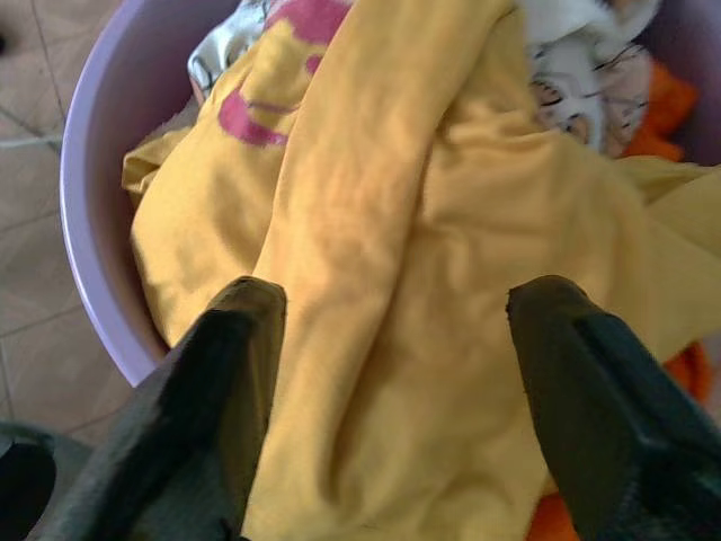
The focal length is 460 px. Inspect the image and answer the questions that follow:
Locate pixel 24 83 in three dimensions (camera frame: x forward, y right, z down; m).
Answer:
(0.909, -0.669, -0.361)

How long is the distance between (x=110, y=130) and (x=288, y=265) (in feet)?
0.428

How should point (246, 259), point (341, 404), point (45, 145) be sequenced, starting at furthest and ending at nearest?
point (45, 145) > point (246, 259) > point (341, 404)

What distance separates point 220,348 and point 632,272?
0.126m

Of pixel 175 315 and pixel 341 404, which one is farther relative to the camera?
pixel 175 315

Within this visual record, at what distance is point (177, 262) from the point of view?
0.185 metres

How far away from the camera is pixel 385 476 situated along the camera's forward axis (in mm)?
124

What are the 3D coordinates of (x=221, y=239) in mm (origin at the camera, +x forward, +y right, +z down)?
(175, -53, -10)

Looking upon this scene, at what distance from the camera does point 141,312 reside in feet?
0.627

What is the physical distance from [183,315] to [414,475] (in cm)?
11.1

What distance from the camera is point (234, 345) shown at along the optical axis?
0.230 feet

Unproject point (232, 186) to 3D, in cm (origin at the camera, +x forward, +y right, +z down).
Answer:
(17.5, -4.9, -3.0)

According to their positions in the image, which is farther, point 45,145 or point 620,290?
point 45,145

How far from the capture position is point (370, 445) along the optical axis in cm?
12.7

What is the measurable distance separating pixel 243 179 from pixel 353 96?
5.4 cm

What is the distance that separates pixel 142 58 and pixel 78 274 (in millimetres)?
114

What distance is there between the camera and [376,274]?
0.136m

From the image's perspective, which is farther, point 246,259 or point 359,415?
point 246,259

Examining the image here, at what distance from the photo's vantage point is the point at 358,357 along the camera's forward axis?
0.423ft

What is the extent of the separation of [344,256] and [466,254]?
37 millimetres

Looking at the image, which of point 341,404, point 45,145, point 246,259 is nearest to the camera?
point 341,404

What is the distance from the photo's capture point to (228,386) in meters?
0.064

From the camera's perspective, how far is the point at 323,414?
0.411 feet
